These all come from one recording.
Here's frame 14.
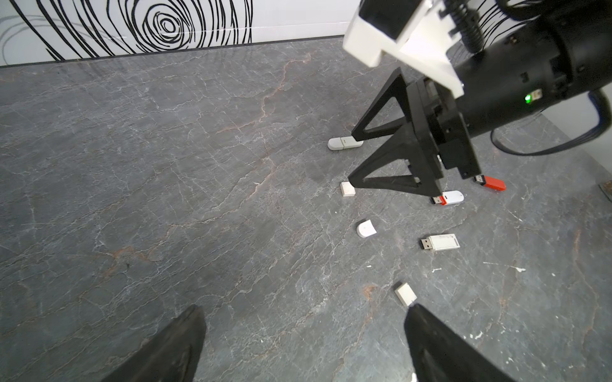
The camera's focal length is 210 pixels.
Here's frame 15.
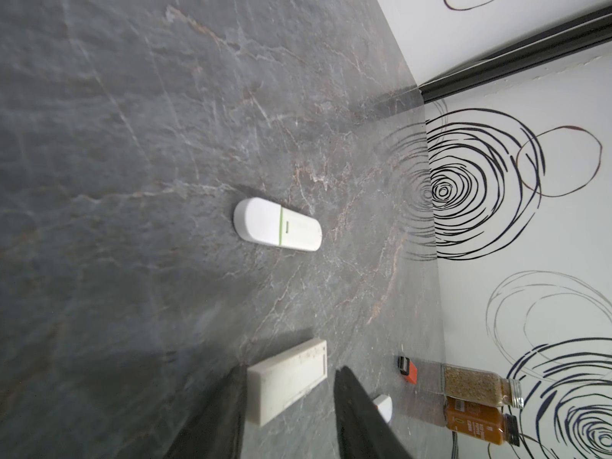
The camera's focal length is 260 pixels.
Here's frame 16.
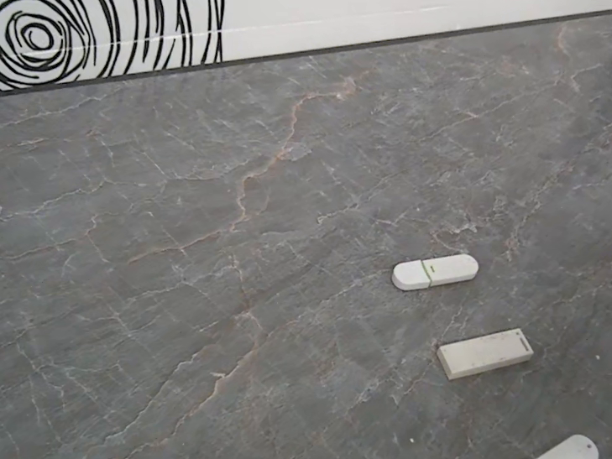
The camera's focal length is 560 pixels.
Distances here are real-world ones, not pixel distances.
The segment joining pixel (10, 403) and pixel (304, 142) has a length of 256 mm.
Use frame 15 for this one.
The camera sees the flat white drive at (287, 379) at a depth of 108 mm.
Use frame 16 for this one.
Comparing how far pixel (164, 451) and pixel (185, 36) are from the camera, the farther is pixel (185, 36).
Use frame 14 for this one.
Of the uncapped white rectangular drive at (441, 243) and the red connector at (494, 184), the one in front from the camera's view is the uncapped white rectangular drive.
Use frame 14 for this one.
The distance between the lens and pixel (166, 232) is 226 mm.
